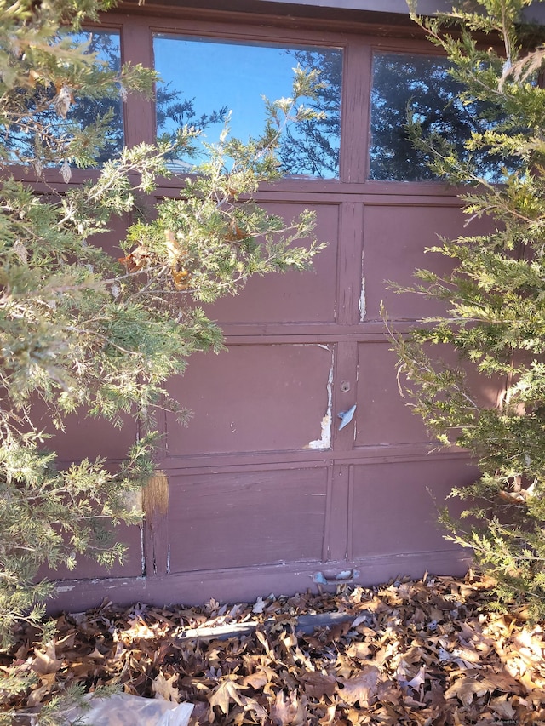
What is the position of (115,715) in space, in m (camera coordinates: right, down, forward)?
(-0.68, 1.53, 2.11)

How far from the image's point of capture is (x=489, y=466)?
2584mm

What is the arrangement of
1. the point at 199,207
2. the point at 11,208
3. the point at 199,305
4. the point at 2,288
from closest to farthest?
the point at 11,208 → the point at 199,207 → the point at 2,288 → the point at 199,305

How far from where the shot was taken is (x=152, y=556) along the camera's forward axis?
3049mm

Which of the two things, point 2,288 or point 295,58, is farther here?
point 295,58

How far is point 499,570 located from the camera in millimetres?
2389

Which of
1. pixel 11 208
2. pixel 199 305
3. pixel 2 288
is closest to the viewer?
pixel 11 208

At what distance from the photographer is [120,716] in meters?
2.11

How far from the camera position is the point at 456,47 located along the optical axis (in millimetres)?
2154

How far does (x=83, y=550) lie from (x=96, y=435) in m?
0.81

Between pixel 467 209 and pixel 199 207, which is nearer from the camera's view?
pixel 199 207

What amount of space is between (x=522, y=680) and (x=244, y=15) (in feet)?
12.5

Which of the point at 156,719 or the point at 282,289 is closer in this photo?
the point at 156,719

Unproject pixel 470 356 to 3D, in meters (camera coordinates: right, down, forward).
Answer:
(0.93, -0.03, 2.27)

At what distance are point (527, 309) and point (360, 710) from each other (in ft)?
6.71

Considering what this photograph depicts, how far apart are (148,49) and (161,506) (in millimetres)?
2607

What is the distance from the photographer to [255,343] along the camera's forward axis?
2.96m

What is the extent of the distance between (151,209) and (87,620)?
2.42 meters

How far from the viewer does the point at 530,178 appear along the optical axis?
84.0 inches

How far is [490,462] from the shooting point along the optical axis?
2.55m

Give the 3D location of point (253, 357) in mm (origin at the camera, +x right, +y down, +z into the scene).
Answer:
(-118, -31, 2984)

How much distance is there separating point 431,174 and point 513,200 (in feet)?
4.20

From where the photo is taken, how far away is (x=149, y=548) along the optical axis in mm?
3043
